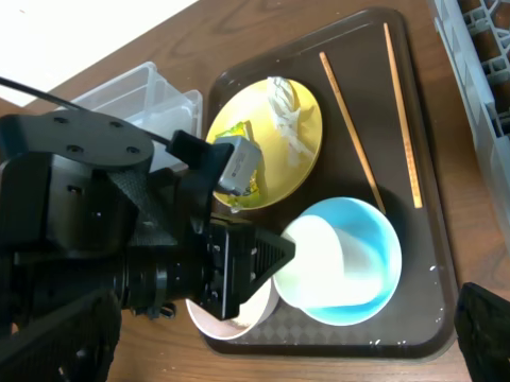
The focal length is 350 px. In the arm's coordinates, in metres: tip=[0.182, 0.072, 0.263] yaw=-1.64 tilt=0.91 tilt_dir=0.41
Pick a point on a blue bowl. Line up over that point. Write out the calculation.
Blue bowl: at (349, 212)
Going straight down, the gripper lands at: (431, 315)
Error right in the picture ≈ -0.058 m
Error up in the picture ≈ 0.095 m
Picture right, in the arm's axes = (cos(yaw), sin(yaw)) = (cos(-1.64), sin(-1.64)) = (-0.069, -0.998)
Picture up, in the arm's axes = (-sin(yaw), cos(yaw)) = (0.998, -0.069)
Move = error right × picture right + error up × picture up = -0.058 × (-0.069, -0.998) + 0.095 × (0.998, -0.069) = (0.099, 0.051) m
New position = tip + move = (0.182, 0.072) + (0.099, 0.051) = (0.281, 0.123) m
Length of the move = √(0.099² + 0.051²) = 0.111 m
Lined up already (within 0.02 m)? 0.111 ≥ 0.02, so no
